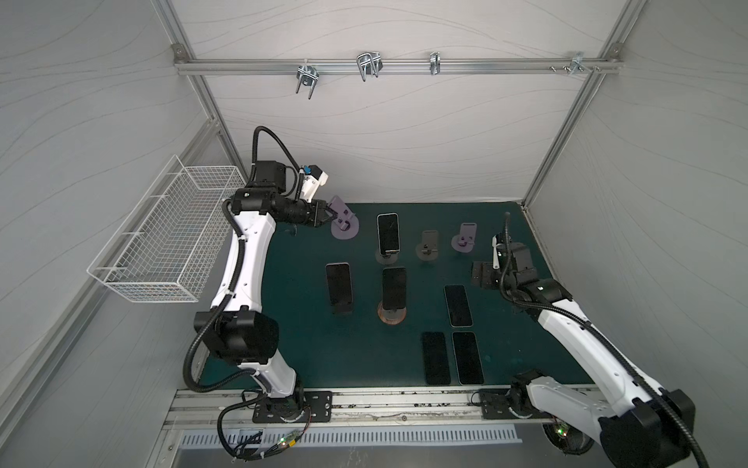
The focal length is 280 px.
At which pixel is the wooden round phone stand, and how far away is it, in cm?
(396, 318), 90.8 cm
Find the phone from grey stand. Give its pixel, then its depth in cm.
(466, 350), 84.2 cm
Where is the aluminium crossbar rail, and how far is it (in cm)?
(372, 68), 74.5 cm
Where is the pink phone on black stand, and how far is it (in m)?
(337, 273), 0.831 m
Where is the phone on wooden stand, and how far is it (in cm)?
(394, 278), 82.5 cm
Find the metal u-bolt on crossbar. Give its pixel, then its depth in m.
(369, 62), 0.790 m
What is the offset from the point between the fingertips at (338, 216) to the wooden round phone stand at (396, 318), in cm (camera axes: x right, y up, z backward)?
16.2, -31.7, -14.5
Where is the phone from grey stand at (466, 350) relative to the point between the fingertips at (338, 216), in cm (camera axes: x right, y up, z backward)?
36.7, -39.1, -7.9
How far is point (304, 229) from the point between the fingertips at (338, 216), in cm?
11.2
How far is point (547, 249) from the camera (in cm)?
115.6
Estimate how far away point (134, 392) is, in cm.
64.2
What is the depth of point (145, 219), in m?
0.647
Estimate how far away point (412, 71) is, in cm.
81.0
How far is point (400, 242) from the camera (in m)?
1.007
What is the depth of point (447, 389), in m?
0.787
